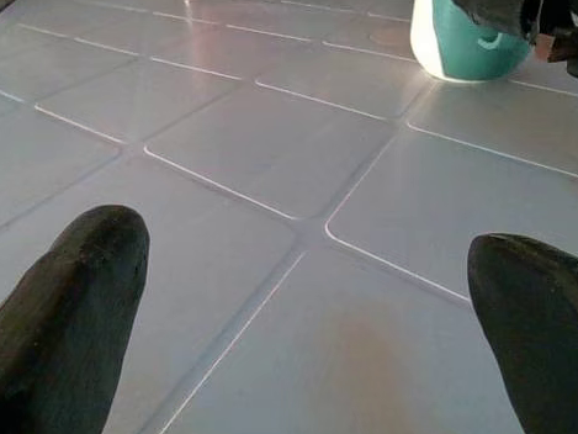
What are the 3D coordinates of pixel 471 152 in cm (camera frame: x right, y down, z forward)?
(8.7, -3.1, 24.3)

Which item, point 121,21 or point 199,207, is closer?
point 199,207

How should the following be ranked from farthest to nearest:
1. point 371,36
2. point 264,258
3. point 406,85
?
point 371,36
point 406,85
point 264,258

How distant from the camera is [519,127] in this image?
0.868 feet

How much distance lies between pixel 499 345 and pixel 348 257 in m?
0.089

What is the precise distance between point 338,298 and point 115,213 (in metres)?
0.087

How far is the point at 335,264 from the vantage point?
0.174m

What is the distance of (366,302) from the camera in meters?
0.158

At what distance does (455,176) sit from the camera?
0.730 ft

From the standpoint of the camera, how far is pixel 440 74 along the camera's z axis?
0.328m

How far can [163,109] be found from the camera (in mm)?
291

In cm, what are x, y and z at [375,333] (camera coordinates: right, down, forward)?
(2.5, 3.4, 14.8)

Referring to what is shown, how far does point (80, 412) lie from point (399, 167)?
18.6 cm

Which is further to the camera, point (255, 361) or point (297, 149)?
point (297, 149)

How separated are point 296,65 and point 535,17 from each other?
16.4cm

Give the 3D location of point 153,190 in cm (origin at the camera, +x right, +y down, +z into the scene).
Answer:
(-5.8, -1.1, 21.4)

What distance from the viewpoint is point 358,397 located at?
0.130 m

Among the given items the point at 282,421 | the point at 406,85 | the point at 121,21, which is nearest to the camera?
the point at 282,421

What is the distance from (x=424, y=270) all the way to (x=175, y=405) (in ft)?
0.300

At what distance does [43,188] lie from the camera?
0.217 metres

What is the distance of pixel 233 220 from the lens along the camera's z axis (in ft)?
0.642

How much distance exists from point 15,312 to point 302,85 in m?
0.276

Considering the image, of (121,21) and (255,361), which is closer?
(255,361)
